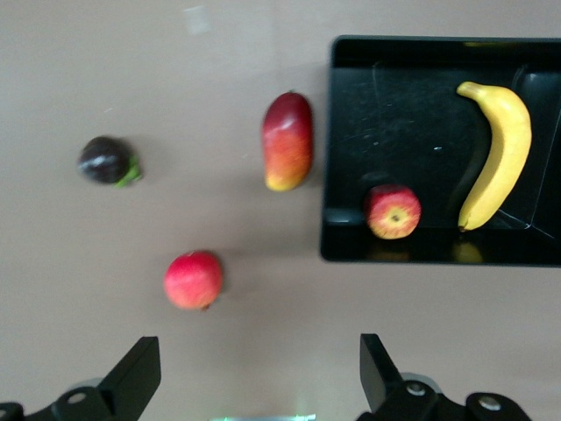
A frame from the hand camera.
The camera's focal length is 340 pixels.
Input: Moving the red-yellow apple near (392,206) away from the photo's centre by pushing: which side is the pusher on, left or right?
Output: left
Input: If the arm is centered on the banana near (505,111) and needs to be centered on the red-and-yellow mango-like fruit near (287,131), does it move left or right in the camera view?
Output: left
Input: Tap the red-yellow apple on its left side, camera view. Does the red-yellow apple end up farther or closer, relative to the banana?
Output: closer
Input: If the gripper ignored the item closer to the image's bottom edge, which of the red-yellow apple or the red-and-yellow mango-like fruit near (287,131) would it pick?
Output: the red-and-yellow mango-like fruit
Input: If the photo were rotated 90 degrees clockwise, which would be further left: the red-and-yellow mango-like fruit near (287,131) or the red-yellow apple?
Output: the red-yellow apple
